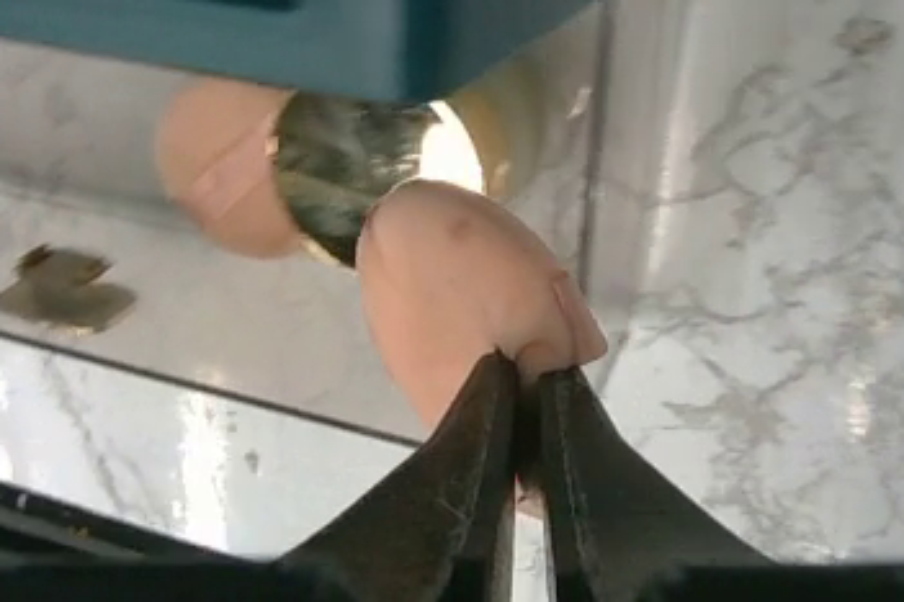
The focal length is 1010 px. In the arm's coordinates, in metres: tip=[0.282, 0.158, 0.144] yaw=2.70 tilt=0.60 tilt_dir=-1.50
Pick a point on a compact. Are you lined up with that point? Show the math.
Compact: pixel (348, 160)
Spot straight below the gripper: (691, 154)
Offset right in the picture ≈ -0.071 m
Offset up in the picture ≈ 0.007 m
Picture right, in the arm's axes = (cos(yaw), sin(yaw)) = (cos(2.70), sin(2.70)) = (-0.904, 0.427)
Picture up, in the arm's axes = (-sin(yaw), cos(yaw)) = (-0.427, -0.904)
Move = offset right × picture right + offset up × picture up = -0.071 × (-0.904, 0.427) + 0.007 × (-0.427, -0.904) = (0.061, -0.037) m
New position = tip + move = (0.282, 0.158) + (0.061, -0.037) = (0.343, 0.121) m
Length of the move = √(0.061² + (-0.037)²) = 0.071 m
Lined up (within 0.02 m)? 0.071 ≥ 0.02, so no
